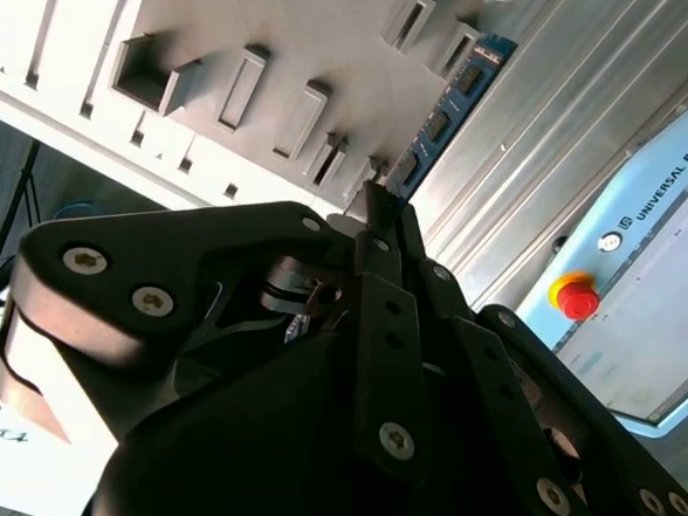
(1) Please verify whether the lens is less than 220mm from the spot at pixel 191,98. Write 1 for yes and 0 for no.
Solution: 0
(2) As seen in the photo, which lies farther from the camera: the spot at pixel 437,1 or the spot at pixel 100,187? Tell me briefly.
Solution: Farther: the spot at pixel 100,187
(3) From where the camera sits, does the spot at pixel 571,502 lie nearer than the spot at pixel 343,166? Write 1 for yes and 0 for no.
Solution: 1
